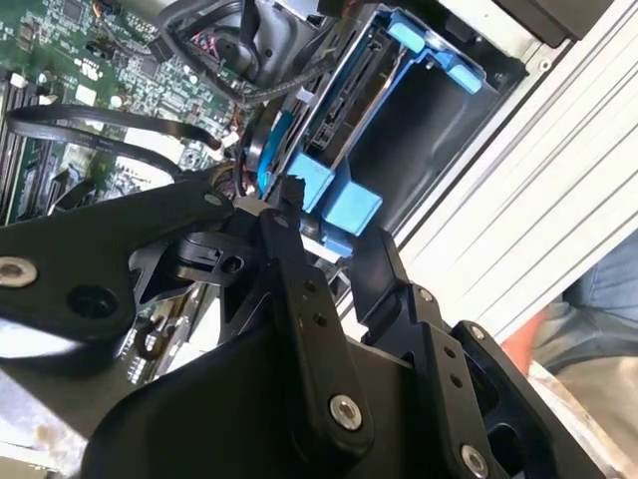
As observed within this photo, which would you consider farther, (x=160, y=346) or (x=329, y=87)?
(x=160, y=346)

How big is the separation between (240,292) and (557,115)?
1.125ft

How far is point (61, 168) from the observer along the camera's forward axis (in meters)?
0.331

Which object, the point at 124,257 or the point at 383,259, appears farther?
the point at 383,259

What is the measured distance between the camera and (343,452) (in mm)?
58

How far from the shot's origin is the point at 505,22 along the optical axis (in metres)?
0.153

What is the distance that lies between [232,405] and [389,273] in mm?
78

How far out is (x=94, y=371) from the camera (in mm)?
62

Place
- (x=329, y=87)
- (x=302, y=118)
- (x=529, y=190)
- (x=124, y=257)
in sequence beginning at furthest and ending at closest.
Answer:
(x=529, y=190) → (x=302, y=118) → (x=329, y=87) → (x=124, y=257)

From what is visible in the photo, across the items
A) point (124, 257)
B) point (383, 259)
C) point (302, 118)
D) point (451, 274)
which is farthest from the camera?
point (451, 274)

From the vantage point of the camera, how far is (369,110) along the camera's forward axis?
188 millimetres

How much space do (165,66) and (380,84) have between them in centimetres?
19.1

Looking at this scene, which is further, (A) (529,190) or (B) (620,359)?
(B) (620,359)

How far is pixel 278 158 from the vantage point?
0.219 m

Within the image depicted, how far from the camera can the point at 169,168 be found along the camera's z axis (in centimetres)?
15.1

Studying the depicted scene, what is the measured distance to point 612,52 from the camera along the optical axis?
31.0 centimetres

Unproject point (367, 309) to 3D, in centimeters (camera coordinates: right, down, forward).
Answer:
(1.7, 2.4, 13.4)

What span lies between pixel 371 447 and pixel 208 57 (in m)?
0.294

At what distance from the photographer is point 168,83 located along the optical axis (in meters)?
0.301

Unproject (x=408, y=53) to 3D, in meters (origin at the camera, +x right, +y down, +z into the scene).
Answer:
(0.042, -0.085, 0.180)

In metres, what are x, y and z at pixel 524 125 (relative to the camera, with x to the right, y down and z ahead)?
(0.179, -0.098, 0.338)

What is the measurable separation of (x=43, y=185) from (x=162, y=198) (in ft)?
1.013

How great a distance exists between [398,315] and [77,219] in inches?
3.41
